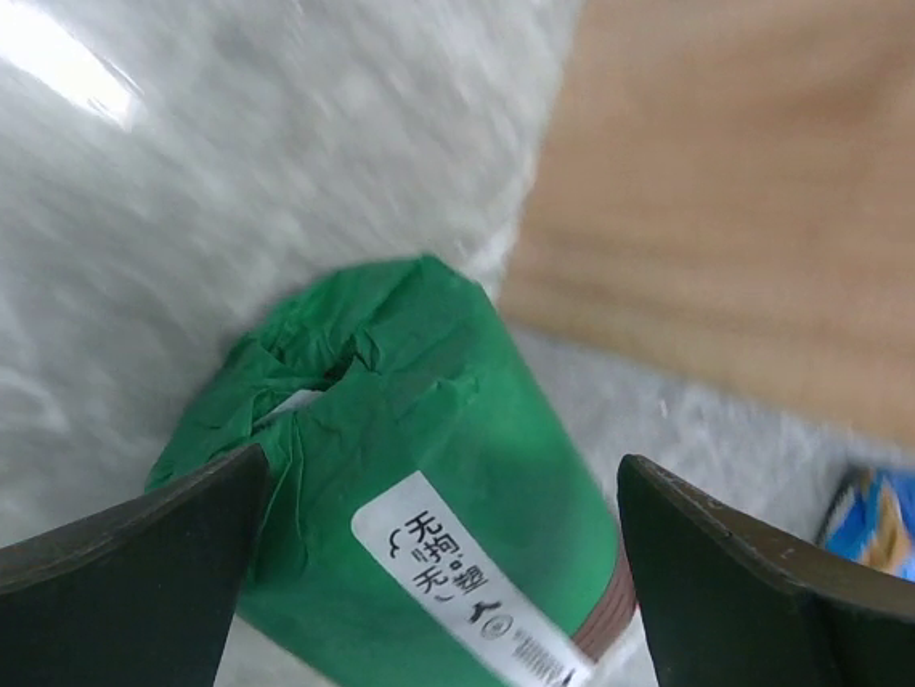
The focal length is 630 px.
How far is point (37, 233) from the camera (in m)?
0.176
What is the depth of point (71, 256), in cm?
18.1
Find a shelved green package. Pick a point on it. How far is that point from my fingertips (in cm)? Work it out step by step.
Where the fingertips would meet: at (438, 464), depth ≈ 14.9 cm
Shelved green package: at (439, 565), depth ≈ 13.8 cm
Forward = object depth - fingertip depth = 13.8 - 14.9 = -1.1 cm
Right of the fingertips ≈ 0.1 cm
Down from the fingertips ≈ 2.1 cm
Total distance = sqrt(forward^2 + right^2 + down^2) = sqrt((-1.1)^2 + 0.1^2 + 2.1^2) = 2.4 cm
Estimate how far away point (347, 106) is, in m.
0.212
